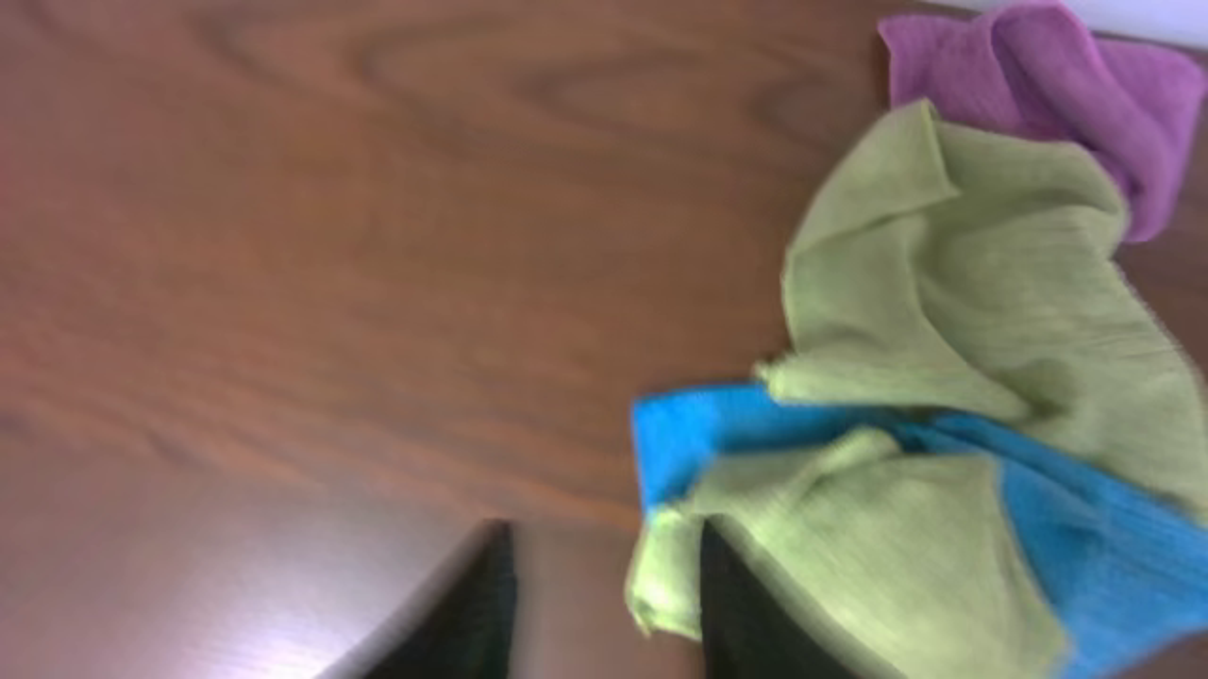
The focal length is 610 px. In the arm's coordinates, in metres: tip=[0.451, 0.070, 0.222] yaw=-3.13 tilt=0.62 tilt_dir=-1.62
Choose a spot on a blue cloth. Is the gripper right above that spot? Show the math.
Blue cloth: at (1114, 547)
Going straight down, the gripper lands at: (581, 487)
Error right in the image ≈ 0.245 m
Error up in the image ≈ -0.024 m
Image right, in the arm's axes = (cos(yaw), sin(yaw)) = (cos(-3.13), sin(-3.13)) = (-1.000, -0.012)
Image up, in the arm's axes = (-sin(yaw), cos(yaw)) = (0.012, -1.000)
Move = error right × image right + error up × image up = 0.245 × (-1.000, -0.012) + (-0.024) × (0.012, -1.000) = (-0.245, 0.021) m
Target = tip + move = (0.451, 0.070) + (-0.245, 0.021) = (0.206, 0.091) m
Distance to move = √((-0.245)² + 0.021²) = 0.246 m
Lined up (within 0.02 m)? 0.246 ≥ 0.02, so no
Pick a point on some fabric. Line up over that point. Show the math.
Fabric: at (967, 553)
Going straight down, the gripper lands at: (581, 487)
Error right in the image ≈ 0.156 m
Error up in the image ≈ -0.022 m
Image right, in the arm's axes = (cos(yaw), sin(yaw)) = (cos(-3.13), sin(-3.13)) = (-1.000, -0.012)
Image up, in the arm's axes = (-sin(yaw), cos(yaw)) = (0.012, -1.000)
Move = error right × image right + error up × image up = 0.156 × (-1.000, -0.012) + (-0.022) × (0.012, -1.000) = (-0.156, 0.020) m
Target = tip + move = (0.451, 0.070) + (-0.156, 0.020) = (0.295, 0.090) m
Distance to move = √((-0.156)² + 0.020²) = 0.157 m
Lined up before the move (within 0.02 m)? 0.157 ≥ 0.02, so no
